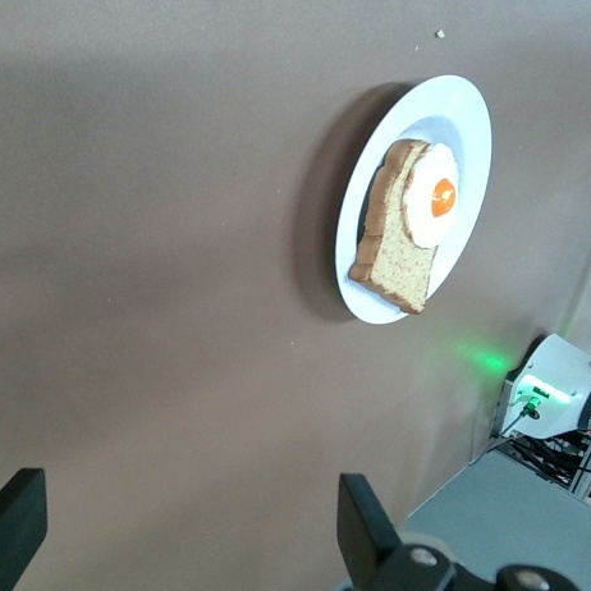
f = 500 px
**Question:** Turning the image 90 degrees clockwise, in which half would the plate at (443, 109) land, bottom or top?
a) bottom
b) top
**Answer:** a) bottom

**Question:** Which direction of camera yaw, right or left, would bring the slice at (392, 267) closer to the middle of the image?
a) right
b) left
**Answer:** a) right

